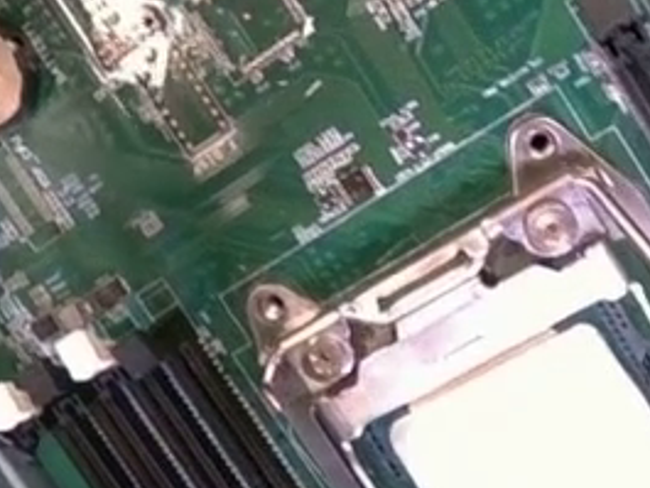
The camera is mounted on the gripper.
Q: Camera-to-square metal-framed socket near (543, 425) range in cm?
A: The square metal-framed socket near (543, 425) sits about 16.8 cm away.
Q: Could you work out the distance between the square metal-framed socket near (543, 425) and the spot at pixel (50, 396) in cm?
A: About 8.8 cm apart.
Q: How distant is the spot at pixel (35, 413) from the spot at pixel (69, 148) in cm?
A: ~5.0 cm
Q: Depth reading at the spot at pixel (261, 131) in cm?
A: Looks like 17.4 cm.
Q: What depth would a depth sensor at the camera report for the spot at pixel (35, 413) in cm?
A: Close to 17.7 cm.
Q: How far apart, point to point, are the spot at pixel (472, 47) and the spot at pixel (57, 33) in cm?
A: approx 7.5 cm
